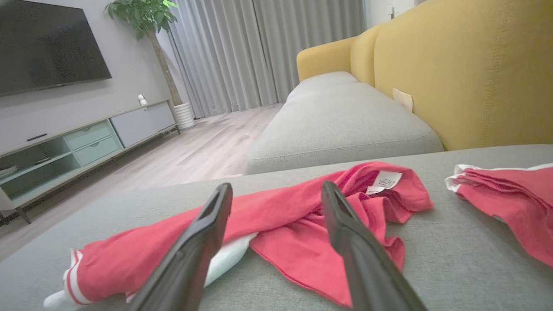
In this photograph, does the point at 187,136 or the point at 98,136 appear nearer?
the point at 98,136

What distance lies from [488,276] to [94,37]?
3374 mm

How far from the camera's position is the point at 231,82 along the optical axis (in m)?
3.83

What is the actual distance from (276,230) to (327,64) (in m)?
2.73

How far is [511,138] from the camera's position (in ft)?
1.46

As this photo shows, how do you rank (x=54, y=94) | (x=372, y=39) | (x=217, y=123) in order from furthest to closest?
(x=217, y=123)
(x=54, y=94)
(x=372, y=39)

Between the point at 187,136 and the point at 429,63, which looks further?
the point at 187,136

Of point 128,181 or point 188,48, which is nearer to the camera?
point 128,181

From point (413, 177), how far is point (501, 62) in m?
0.38

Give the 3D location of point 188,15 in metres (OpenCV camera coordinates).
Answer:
(-1.382, -2.183, 3.554)

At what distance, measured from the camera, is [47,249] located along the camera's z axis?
1.112ft

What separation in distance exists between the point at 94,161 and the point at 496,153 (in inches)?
100.16

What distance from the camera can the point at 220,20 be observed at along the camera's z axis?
3493 millimetres

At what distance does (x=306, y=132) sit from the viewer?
27.22 inches

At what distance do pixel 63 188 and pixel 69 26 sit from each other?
1587 mm

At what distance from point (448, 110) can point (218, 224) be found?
674 millimetres

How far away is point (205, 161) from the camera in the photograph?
1.80 metres

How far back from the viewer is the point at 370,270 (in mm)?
61

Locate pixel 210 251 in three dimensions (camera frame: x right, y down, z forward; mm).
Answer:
(-24, 35, 77)

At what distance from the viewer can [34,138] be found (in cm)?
178.1

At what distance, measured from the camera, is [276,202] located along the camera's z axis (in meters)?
0.25

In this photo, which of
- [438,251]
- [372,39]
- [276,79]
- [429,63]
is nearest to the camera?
[438,251]

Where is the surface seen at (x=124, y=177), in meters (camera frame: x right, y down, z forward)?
(-1.335, 0.190, 1.894)
